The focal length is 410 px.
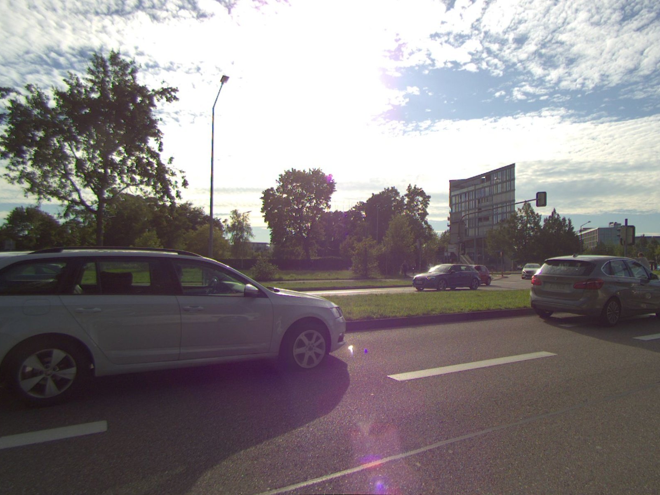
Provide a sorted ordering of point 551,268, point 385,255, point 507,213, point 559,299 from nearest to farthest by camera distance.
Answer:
point 559,299, point 551,268, point 385,255, point 507,213

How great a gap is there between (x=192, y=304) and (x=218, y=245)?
258ft

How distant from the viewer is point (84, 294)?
4.13m

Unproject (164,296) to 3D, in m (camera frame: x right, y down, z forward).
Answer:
(-1.78, 0.51, 4.47)

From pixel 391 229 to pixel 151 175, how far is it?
27.8 m

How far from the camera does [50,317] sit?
13.0ft

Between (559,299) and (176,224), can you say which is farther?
(176,224)

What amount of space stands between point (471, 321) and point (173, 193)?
17.1 metres

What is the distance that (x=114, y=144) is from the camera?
19.4 m

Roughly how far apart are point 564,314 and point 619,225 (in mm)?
13640

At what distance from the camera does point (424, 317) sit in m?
8.93

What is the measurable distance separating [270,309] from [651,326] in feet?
27.4

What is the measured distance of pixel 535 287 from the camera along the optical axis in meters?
9.39

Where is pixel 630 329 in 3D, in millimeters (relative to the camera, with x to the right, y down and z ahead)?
(6083, 1601, 7936)

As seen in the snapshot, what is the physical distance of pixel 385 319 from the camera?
848 centimetres

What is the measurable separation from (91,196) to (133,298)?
19960 mm

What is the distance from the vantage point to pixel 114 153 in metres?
19.9

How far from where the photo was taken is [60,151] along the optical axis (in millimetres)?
20088

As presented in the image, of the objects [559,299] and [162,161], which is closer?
[559,299]

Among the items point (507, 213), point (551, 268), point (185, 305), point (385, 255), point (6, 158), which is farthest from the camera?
point (507, 213)

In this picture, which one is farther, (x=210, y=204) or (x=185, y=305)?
(x=210, y=204)

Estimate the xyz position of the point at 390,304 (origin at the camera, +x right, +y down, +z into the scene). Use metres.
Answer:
(1.47, 1.33, 9.72)

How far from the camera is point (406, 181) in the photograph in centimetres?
7722
